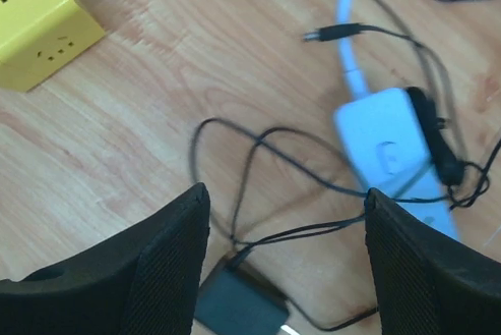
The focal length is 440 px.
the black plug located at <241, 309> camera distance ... 246 mm
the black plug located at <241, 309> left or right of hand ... left
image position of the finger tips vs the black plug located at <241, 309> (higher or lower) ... higher
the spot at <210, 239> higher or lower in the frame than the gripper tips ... lower
